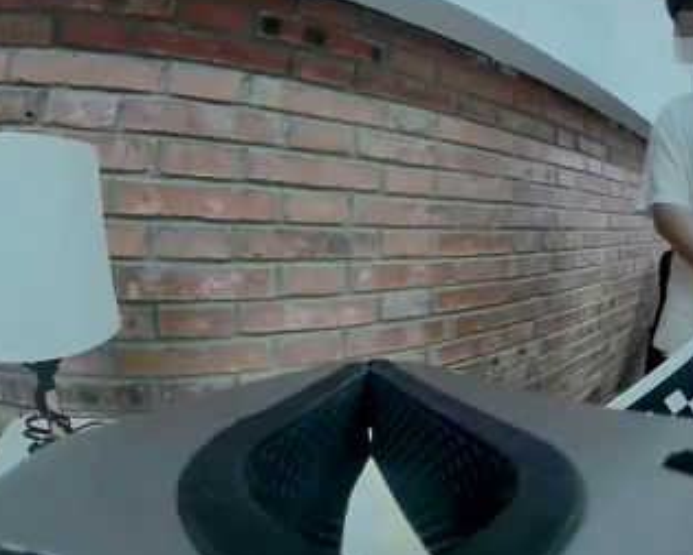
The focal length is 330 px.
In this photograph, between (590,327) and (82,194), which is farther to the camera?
(590,327)

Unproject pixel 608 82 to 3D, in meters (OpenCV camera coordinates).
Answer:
(0.670, -0.471, 0.600)

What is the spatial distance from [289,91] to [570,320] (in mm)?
977

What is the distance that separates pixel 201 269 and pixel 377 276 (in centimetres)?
28.6

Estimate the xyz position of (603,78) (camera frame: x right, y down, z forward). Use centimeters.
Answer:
(64.3, -47.1, 58.7)

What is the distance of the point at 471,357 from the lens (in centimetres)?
72.0

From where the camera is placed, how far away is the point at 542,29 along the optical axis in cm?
47.0

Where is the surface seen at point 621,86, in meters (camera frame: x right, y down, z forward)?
(0.757, -0.492, 0.635)

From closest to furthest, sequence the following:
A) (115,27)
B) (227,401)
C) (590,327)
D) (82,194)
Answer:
(227,401) → (82,194) → (115,27) → (590,327)

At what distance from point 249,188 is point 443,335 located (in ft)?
1.539

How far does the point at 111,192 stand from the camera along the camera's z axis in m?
0.390

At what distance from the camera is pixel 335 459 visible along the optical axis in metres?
0.097

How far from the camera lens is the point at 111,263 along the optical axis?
0.409m

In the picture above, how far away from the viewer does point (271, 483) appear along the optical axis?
7.4 cm

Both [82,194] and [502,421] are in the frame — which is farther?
[82,194]

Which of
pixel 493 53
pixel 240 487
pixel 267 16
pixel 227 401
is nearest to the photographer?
pixel 240 487

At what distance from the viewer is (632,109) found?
2.220 ft

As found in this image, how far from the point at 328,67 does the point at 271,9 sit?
0.131 meters

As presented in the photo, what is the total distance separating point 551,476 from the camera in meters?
0.055

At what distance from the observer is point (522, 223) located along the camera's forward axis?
71.6cm

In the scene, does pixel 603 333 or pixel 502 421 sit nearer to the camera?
pixel 502 421

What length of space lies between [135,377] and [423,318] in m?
0.497

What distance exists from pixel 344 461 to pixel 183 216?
16.81 inches
